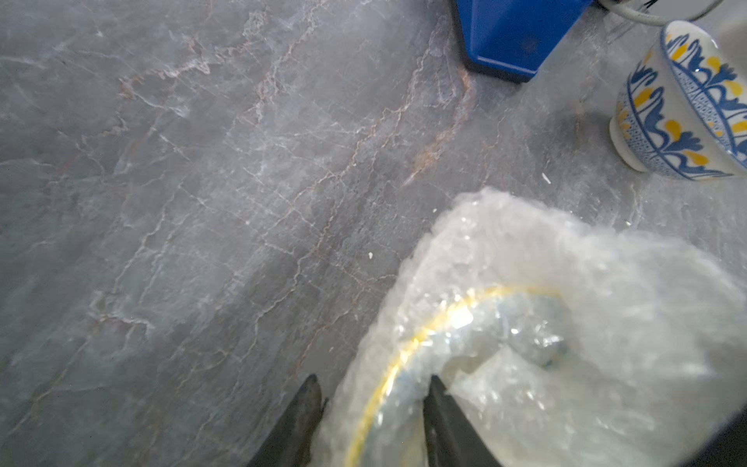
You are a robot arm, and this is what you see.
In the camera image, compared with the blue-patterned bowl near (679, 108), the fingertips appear lower.
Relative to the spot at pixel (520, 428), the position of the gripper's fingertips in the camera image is higher.
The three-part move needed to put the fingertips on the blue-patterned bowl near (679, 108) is 7.6 in right, 3.2 in up and 4.6 in forward.
